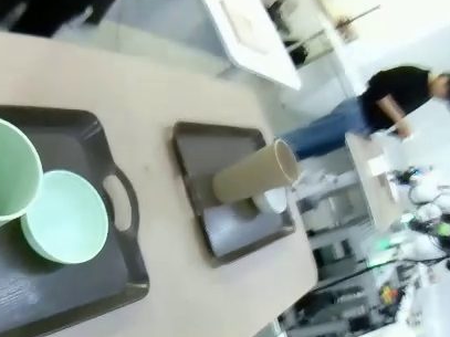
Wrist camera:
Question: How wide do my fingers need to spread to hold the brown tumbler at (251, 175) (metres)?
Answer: 0.072 m

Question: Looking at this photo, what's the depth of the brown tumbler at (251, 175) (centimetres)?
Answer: 73.2 cm

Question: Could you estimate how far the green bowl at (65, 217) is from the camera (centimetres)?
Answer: 46.9 cm

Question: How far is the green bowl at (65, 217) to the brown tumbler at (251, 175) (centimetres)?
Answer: 38.9 cm

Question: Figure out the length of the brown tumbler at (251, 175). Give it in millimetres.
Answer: 174 mm

